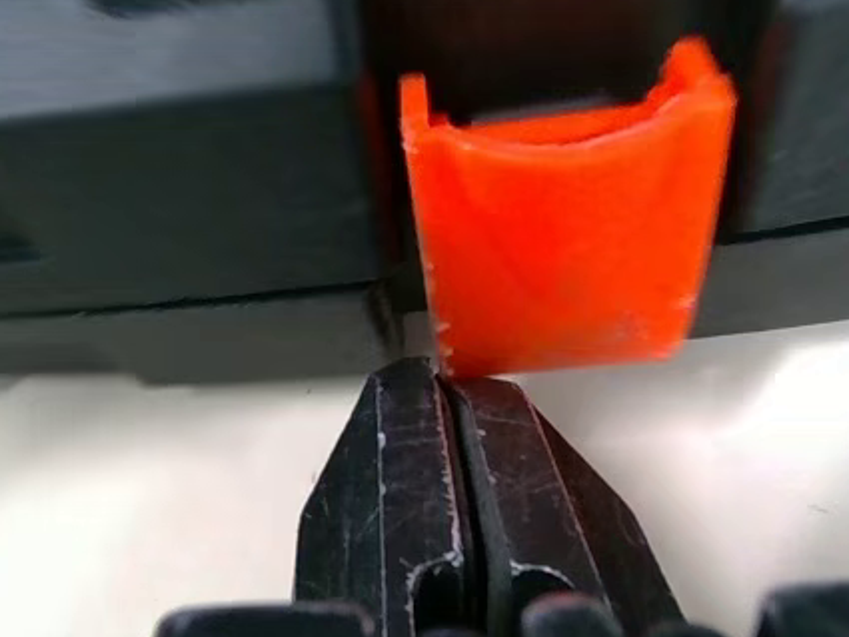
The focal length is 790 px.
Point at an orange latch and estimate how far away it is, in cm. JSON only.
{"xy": [566, 224], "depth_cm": 7.7}
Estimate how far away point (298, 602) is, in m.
0.07
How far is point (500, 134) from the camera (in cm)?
7.6
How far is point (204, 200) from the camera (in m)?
0.08
